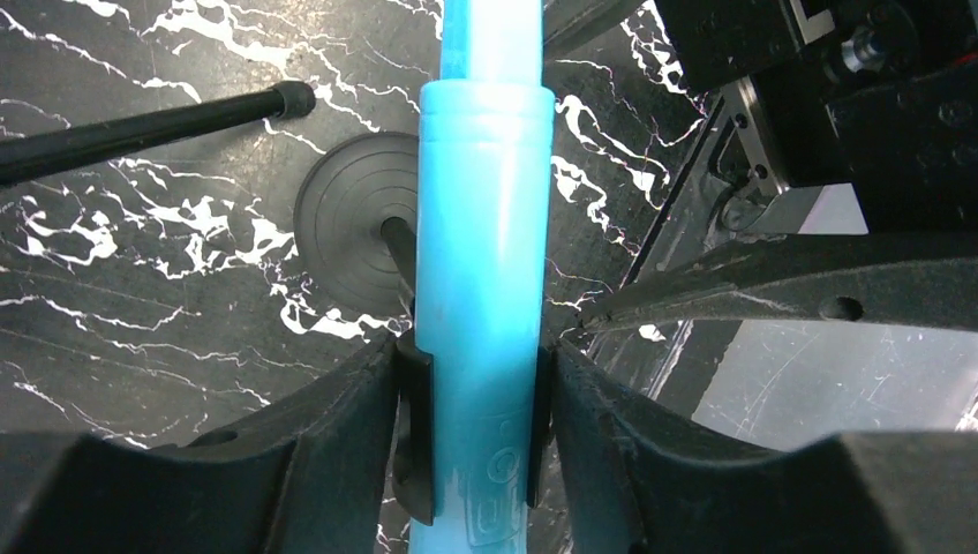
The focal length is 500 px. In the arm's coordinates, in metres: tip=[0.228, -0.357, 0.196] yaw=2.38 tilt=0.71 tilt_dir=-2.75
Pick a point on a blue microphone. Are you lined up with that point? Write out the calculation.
Blue microphone: pixel (479, 231)
Where the gripper would land if lowered vertically: (471, 341)
Error right in the image ≈ -0.009 m
Error up in the image ≈ 0.037 m
Image right, in the arm's axes = (cos(yaw), sin(yaw)) = (cos(2.38), sin(2.38)) = (-0.724, 0.690)
Image up, in the arm's axes = (-sin(yaw), cos(yaw)) = (-0.690, -0.724)
Move = error right * image right + error up * image up = -0.009 * (-0.724, 0.690) + 0.037 * (-0.690, -0.724) = (-0.019, -0.033) m
Target = tip + move = (0.228, -0.357) + (-0.019, -0.033) = (0.209, -0.390) m
Length of the move = sqrt((-0.019)^2 + (-0.033)^2) = 0.038 m
Lined up (within 0.02 m)? 0.038 >= 0.02, so no
